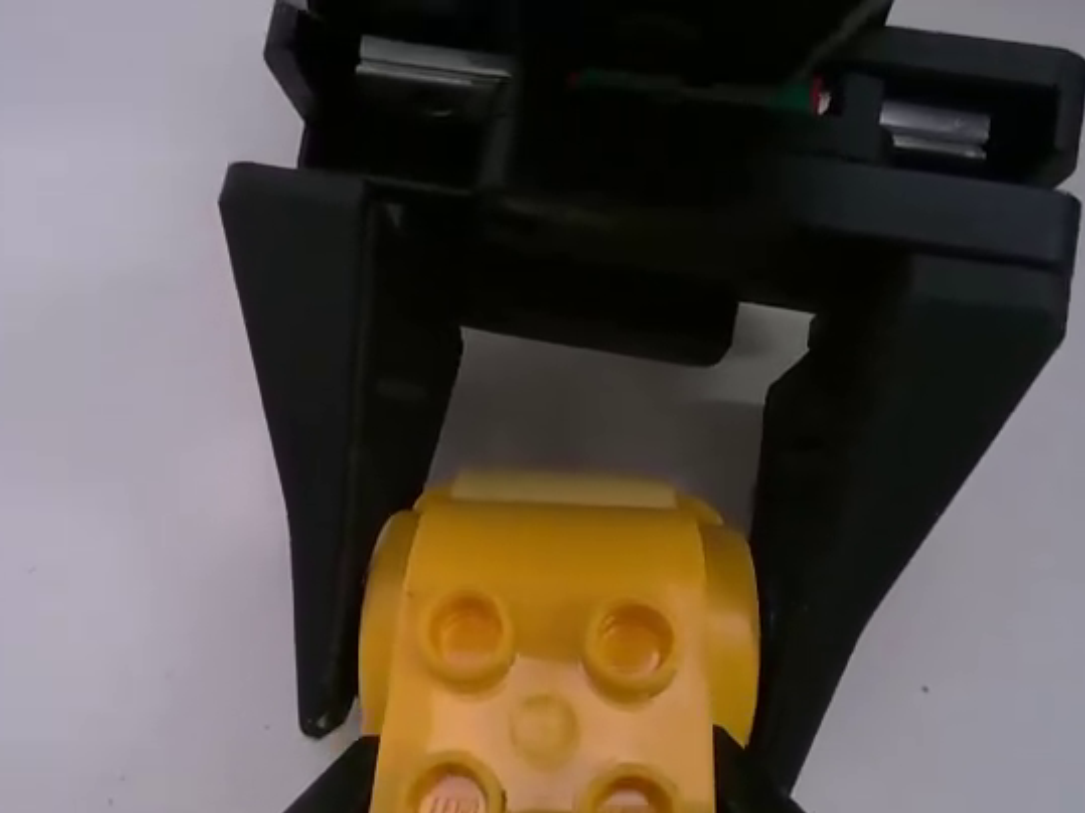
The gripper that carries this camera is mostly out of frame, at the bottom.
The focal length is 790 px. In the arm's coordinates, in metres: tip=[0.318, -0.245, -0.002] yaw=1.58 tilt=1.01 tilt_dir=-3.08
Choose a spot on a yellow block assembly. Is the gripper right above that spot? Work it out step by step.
Yellow block assembly: at (562, 622)
Going straight down, the gripper lands at: (540, 775)
Offset right in the picture ≈ 0.004 m
Offset up in the picture ≈ 0.011 m
Picture right, in the arm's axes = (cos(yaw), sin(yaw)) = (cos(1.58), sin(1.58)) = (-0.009, 1.000)
Picture up, in the arm's axes = (-sin(yaw), cos(yaw)) = (-1.000, -0.009)
Move = offset right × picture right + offset up × picture up = 0.004 × (-0.009, 1.000) + 0.011 × (-1.000, -0.009) = (-0.011, 0.004) m
New position = tip + move = (0.318, -0.245) + (-0.011, 0.004) = (0.307, -0.241) m
Length of the move = √((-0.011)² + 0.004²) = 0.012 m
Lined up (within 0.02 m)? 0.012 < 0.02, so yes
